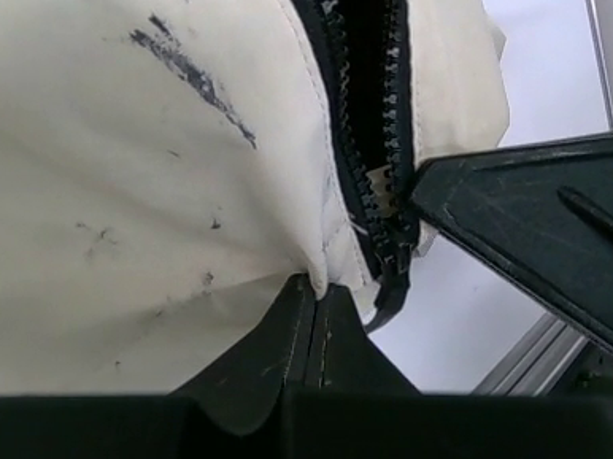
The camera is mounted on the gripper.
Can you tell if the spot at pixel (x=335, y=151) is closer to the camera than the spot at pixel (x=607, y=83)? Return a boolean.
=> True
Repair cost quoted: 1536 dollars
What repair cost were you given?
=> 1536 dollars
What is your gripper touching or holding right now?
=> The black gripper is pinching the edge of the cream material beside the zipper.
Give the depth of the zipper at (x=331, y=50) relative to the camera. Answer in cm.
=> Around 12.7 centimetres
Is the spot at pixel (x=288, y=358) in front of the spot at pixel (x=46, y=59), as seen from the camera? Return a boolean.
=> True
Tell me whether the spot at pixel (x=588, y=370) is closer to the camera than the spot at pixel (x=111, y=115). Return a boolean.
=> False
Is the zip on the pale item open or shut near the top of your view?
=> It is open there, with its two rows of teeth apart.
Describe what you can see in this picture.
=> A cream-coloured item with dark scuff marks and a black zipper is seen close up, with black gripper fingers next to it and a pale surface behind.
